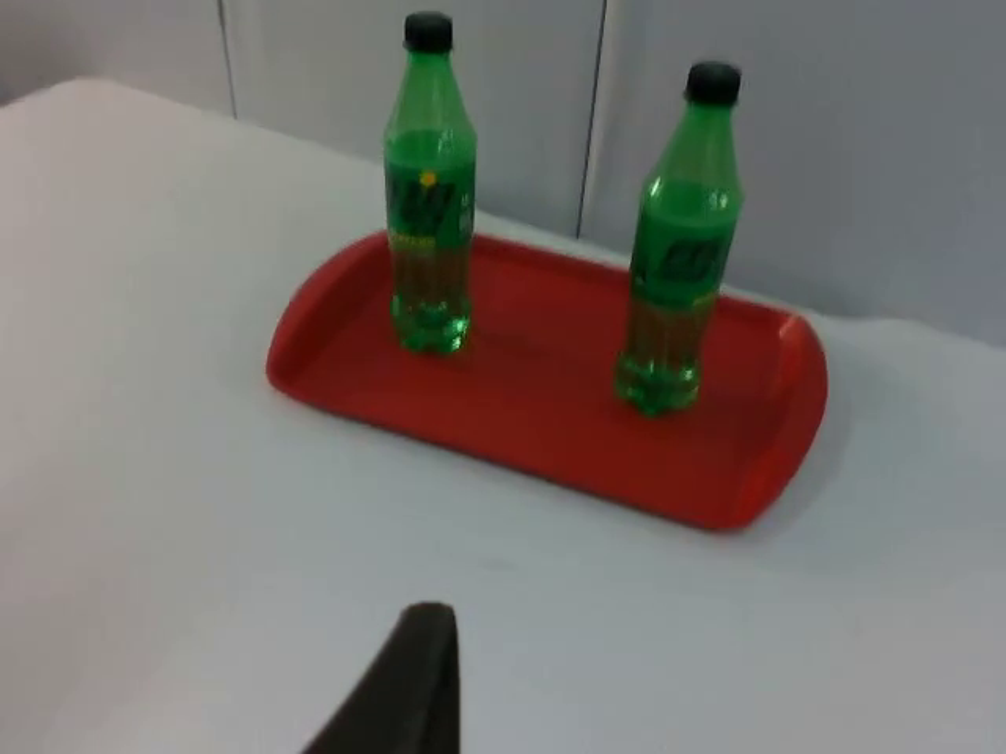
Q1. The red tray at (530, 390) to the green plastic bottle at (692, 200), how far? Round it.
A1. 7 inches.

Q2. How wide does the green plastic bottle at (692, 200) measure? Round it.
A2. 2 inches.

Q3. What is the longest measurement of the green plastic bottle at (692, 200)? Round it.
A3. 9 inches.

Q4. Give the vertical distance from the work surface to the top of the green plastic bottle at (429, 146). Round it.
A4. 9 inches.

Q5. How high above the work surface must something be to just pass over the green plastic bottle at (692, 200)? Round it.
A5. 9 inches.

